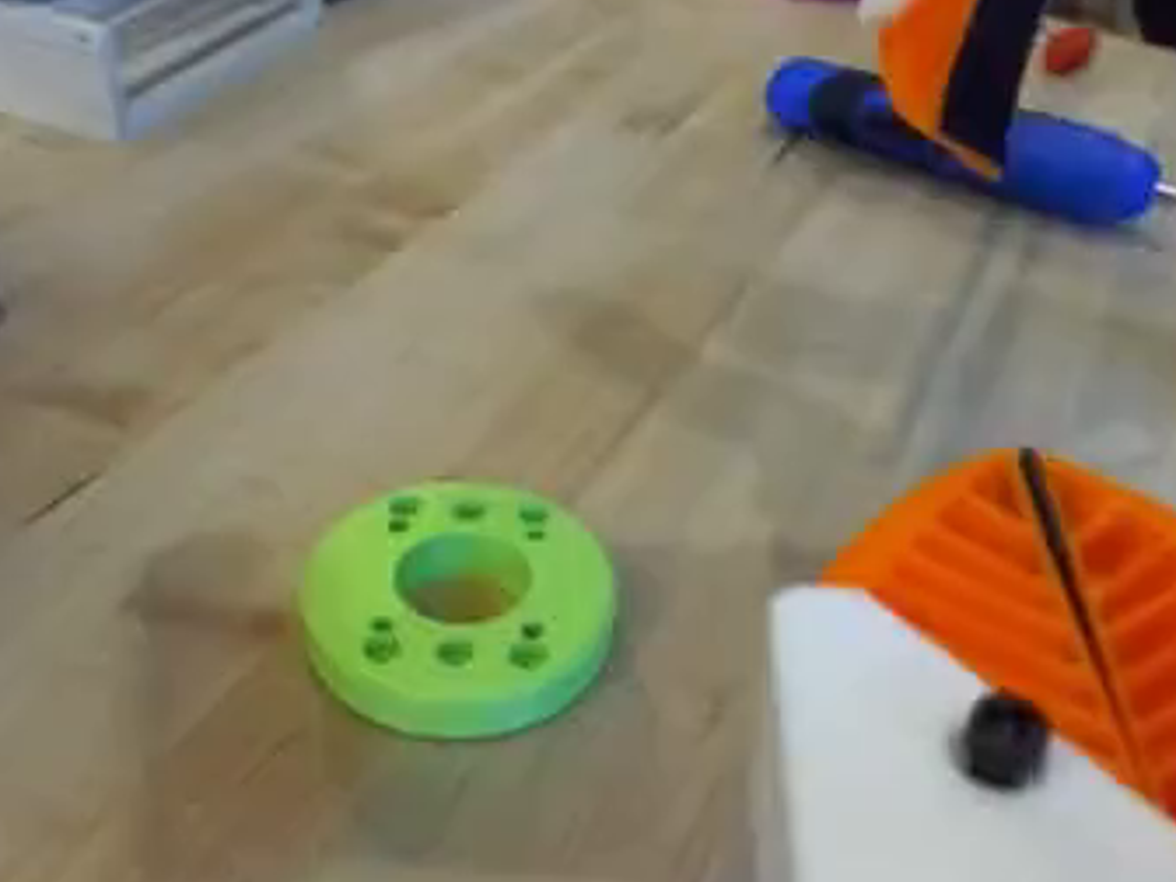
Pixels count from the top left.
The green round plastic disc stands 0.8 in high.
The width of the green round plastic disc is 3.3 in.
